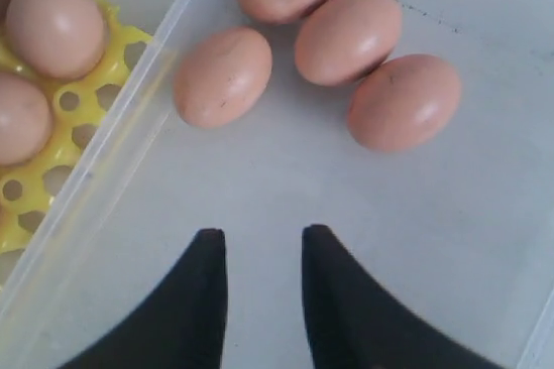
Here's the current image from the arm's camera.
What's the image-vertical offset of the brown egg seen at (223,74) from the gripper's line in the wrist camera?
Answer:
0.5 inches up.
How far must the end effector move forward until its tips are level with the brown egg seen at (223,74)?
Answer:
Still 5.2 inches.
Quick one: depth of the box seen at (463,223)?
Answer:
Around 10.4 inches.
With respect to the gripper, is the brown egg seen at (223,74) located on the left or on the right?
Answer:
The brown egg seen at (223,74)? left.
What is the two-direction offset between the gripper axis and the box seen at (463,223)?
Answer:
To center the box seen at (463,223) on the tool axis, the gripper moves 4.3 inches right and 2.6 inches down.
